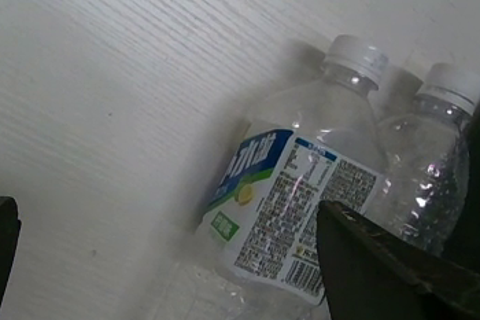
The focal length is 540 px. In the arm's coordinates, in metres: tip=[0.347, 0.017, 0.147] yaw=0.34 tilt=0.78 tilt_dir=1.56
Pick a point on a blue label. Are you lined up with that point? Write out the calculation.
Blue label: pixel (258, 153)
Going straight down, the gripper lands at: (89, 142)
Gap right in the picture ≈ 0.076 m
Gap up in the picture ≈ -0.002 m
Picture right, in the arm's axes = (cos(yaw), sin(yaw)) = (cos(0.34), sin(0.34)) = (0.943, 0.333)
Picture up, in the arm's axes = (-sin(yaw), cos(yaw)) = (-0.333, 0.943)
Move = gap right * picture right + gap up * picture up = 0.076 * (0.943, 0.333) + (-0.002) * (-0.333, 0.943) = (0.072, 0.023) m
Target = tip + move = (0.347, 0.017) + (0.072, 0.023) = (0.419, 0.040) m
Distance to move = sqrt(0.072^2 + 0.023^2) = 0.076 m
Lined up (within 0.02 m)? 0.076 >= 0.02, so no
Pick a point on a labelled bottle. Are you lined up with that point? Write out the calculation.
Labelled bottle: pixel (265, 302)
Going straight down, the gripper lands at: (89, 142)
Gap right in the picture ≈ 0.072 m
Gap up in the picture ≈ -0.071 m
Picture right, in the arm's axes = (cos(yaw), sin(yaw)) = (cos(0.34), sin(0.34)) = (0.943, 0.333)
Picture up, in the arm's axes = (-sin(yaw), cos(yaw)) = (-0.333, 0.943)
Move = gap right * picture right + gap up * picture up = 0.072 * (0.943, 0.333) + (-0.071) * (-0.333, 0.943) = (0.092, -0.043) m
Target = tip + move = (0.347, 0.017) + (0.092, -0.043) = (0.439, -0.026) m
Distance to move = sqrt(0.092^2 + (-0.043)^2) = 0.102 m
Lined up (within 0.02 m)? 0.102 >= 0.02, so no
